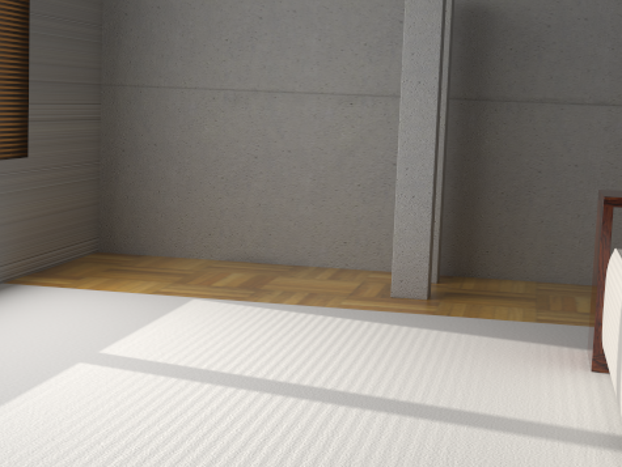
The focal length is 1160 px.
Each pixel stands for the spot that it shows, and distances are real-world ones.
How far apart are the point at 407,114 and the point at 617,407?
2.45 metres

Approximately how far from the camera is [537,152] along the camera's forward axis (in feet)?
22.9

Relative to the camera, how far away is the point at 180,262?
7283 millimetres

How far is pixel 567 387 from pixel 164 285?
267 centimetres

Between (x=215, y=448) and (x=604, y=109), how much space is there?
4.20 m

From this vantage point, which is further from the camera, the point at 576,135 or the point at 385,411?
the point at 576,135

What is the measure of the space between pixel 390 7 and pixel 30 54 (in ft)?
7.12

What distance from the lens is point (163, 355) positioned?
4686 mm

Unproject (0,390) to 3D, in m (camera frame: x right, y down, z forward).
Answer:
(-1.08, 0.55, 4.04)

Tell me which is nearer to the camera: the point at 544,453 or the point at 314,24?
the point at 544,453

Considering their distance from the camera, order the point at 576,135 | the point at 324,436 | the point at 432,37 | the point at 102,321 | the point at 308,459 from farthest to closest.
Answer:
the point at 576,135 → the point at 432,37 → the point at 102,321 → the point at 324,436 → the point at 308,459

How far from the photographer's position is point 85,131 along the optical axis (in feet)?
23.8

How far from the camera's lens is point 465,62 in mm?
7010

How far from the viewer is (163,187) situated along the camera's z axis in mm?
7461

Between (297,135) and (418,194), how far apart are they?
1312mm

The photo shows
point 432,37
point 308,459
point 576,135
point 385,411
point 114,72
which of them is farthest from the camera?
point 114,72

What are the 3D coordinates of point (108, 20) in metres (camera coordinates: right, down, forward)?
(-1.30, -1.36, 7.41)

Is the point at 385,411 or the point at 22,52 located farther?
the point at 22,52

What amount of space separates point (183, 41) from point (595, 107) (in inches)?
102

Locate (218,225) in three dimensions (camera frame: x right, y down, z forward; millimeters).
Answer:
(-595, -51, 7417)

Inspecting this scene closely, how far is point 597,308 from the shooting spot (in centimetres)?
465

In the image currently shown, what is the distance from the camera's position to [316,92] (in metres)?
7.20

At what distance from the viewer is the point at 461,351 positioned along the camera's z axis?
16.4ft
